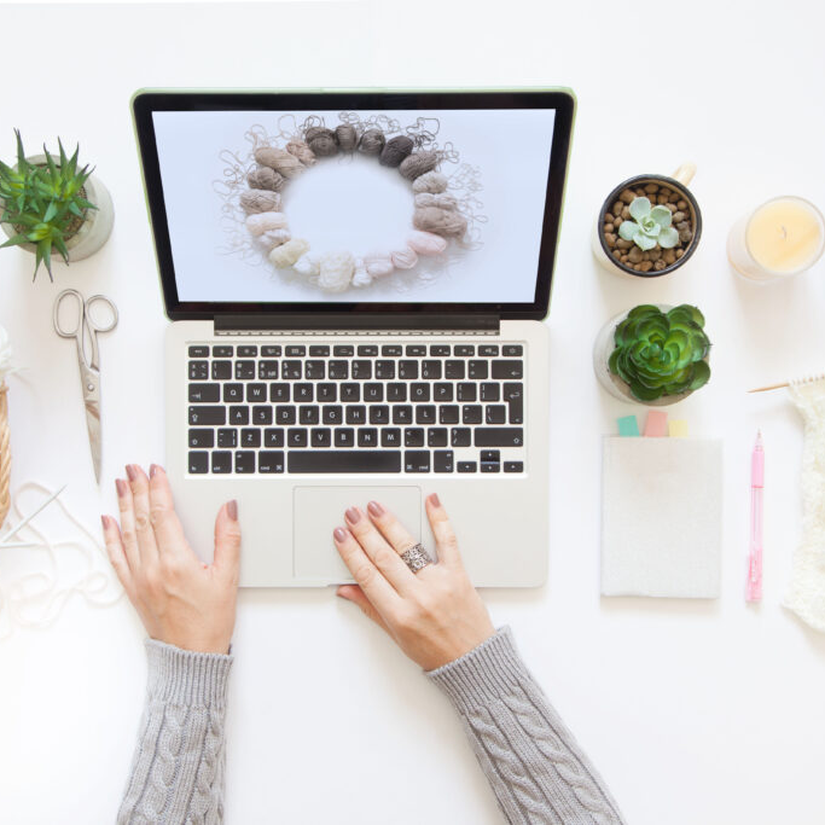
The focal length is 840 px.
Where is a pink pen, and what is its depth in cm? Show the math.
Position in the image: (755, 523)
Edges: (754, 600), (760, 429)
Apparent span = √((760 − 754)² + (600 − 429)²) = 171 px
Actual span ≈ 14.3 cm
Distance from the camera = focal length × actual span / apparent span = 840 × 14.3 / 171 = 70.2 cm
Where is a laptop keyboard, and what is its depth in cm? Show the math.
Position in the image: (355, 410)
Edges: (187, 410), (523, 407)
Apparent span = √((523 − 187)² + (410 − 407)²) = 336 px
Actual span ≈ 27.3 cm
Distance from the camera = focal length × actual span / apparent span = 840 × 27.3 / 336 = 68.2 cm
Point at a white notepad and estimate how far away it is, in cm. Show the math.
Position in the image: (662, 517)
Edges: (660, 596), (664, 439)
Apparent span = √((664 − 660)² + (596 − 439)²) = 157 px
Actual span ≈ 13.0 cm
Distance from the camera = focal length × actual span / apparent span = 840 × 13.0 / 157 = 69.6 cm
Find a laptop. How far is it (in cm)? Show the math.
Position in the image: (358, 315)
Edges: (331, 93), (347, 579)
Apparent span = √((347 − 331)² + (579 − 93)²) = 486 px
Actual span ≈ 38.9 cm
Distance from the camera = focal length × actual span / apparent span = 840 × 38.9 / 486 = 67.2 cm
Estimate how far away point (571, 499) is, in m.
0.71
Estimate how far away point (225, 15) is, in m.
0.71
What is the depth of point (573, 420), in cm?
70.8
